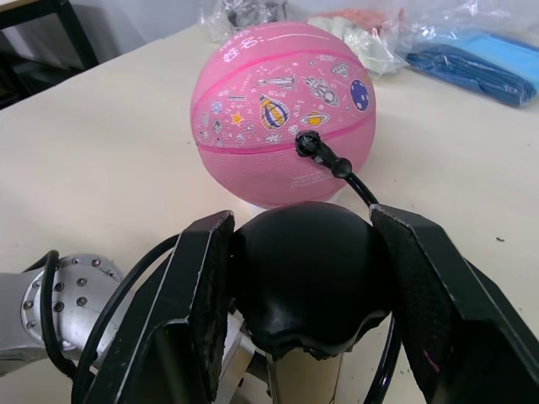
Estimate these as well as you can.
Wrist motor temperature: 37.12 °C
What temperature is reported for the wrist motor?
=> The wrist motor temperature is reported as 37.12 °C.
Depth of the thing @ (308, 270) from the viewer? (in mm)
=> 77
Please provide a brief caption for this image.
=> Robot gripper facing a pink patterned ball
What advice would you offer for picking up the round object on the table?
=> Grip both sides evenly and prevent rolling.
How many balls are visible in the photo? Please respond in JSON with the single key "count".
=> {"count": 1}
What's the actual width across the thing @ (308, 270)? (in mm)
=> 40
